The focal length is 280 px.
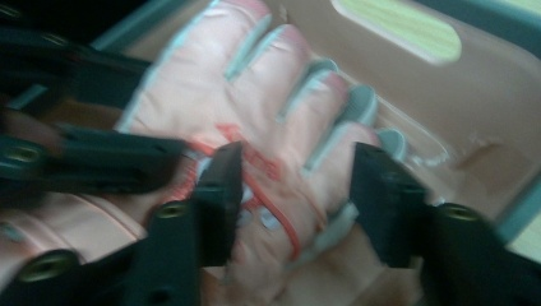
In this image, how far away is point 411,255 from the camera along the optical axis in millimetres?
74

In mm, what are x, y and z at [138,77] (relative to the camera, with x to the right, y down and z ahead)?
(-53, -30, 111)

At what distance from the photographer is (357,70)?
0.197m

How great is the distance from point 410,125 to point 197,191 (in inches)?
6.29

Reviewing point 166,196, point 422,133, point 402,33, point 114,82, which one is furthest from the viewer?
point 422,133

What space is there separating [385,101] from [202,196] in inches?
6.41

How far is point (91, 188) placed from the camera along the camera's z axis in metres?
0.078

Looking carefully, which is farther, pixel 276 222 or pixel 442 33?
pixel 442 33

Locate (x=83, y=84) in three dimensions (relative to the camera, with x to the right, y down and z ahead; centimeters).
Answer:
(-8.4, -3.1, 12.5)

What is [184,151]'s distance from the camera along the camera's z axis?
0.299ft

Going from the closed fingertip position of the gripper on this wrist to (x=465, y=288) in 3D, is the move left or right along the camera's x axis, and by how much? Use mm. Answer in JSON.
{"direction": "right", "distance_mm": 26}

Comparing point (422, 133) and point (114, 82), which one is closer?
point (114, 82)

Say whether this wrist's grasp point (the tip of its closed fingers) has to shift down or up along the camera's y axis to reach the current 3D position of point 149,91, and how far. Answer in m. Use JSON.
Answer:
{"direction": "up", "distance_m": 0.029}

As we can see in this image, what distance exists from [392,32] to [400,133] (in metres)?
0.064

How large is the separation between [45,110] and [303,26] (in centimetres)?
17.7

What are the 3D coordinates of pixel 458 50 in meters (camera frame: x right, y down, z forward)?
(0.088, -0.048, 0.129)

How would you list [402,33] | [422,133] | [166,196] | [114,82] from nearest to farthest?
[166,196] < [114,82] < [402,33] < [422,133]

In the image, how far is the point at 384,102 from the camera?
0.636 feet

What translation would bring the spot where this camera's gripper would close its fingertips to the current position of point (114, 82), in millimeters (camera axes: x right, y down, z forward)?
(-75, -37, 5)

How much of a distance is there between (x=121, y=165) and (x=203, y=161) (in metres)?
0.027

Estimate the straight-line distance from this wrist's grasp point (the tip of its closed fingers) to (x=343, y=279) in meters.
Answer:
0.084

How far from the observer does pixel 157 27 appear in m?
0.168

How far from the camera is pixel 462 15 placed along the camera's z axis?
0.386 ft

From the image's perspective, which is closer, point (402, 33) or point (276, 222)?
point (276, 222)

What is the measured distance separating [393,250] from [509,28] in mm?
101

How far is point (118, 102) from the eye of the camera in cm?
11.8

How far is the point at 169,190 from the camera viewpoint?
0.097m
